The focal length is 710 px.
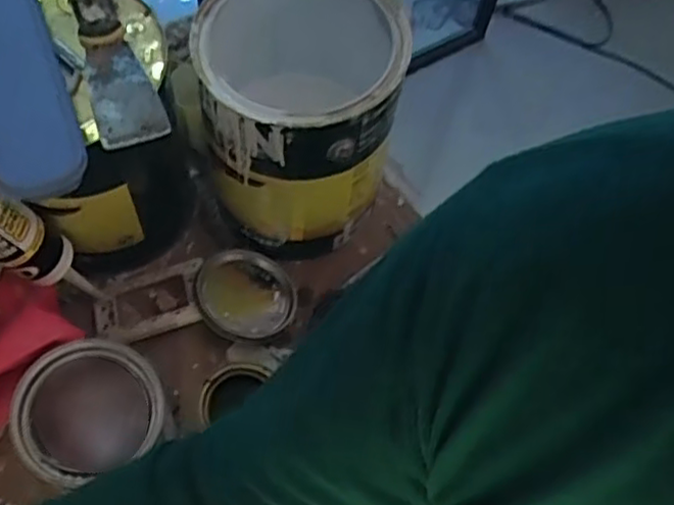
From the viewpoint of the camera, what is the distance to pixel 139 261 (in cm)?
66.0

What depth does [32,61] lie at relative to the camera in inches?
18.07

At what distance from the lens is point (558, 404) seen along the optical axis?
0.197 m

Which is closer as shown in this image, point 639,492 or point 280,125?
point 639,492

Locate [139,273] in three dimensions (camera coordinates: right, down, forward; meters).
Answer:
(-0.186, 0.020, 0.656)

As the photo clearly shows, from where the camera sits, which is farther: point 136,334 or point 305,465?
point 136,334

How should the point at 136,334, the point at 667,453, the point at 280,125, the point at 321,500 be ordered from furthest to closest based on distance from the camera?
the point at 136,334
the point at 280,125
the point at 321,500
the point at 667,453

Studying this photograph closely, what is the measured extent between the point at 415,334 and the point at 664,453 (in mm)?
80

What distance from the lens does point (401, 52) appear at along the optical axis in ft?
1.805

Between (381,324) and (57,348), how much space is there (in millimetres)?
310

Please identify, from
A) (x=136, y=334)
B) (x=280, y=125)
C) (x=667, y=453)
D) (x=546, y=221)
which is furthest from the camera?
(x=136, y=334)

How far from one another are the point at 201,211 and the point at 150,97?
7.92 inches

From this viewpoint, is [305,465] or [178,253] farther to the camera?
[178,253]

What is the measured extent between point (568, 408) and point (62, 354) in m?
0.383

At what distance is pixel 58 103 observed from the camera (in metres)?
0.460

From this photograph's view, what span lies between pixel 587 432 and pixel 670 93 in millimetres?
2323

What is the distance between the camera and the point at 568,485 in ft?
0.645

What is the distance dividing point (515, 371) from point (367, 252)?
513 millimetres

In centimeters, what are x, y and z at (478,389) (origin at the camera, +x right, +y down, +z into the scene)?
(4.1, 4.0, 21.0)

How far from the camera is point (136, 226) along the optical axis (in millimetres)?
607

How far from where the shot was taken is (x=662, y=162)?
19.7cm

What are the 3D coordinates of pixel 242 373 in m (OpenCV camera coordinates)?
(-0.075, 0.097, 0.555)

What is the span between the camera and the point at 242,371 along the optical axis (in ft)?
1.813
